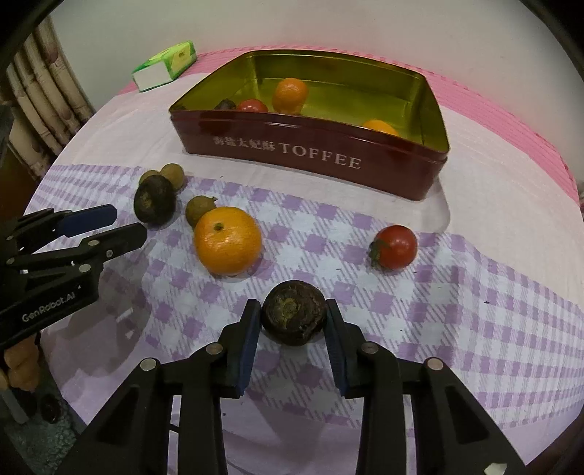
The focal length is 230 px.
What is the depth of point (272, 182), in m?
0.170
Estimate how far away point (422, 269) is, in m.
0.132
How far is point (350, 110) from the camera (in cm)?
21.0
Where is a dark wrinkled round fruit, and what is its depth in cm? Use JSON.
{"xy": [294, 318], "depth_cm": 10.4}
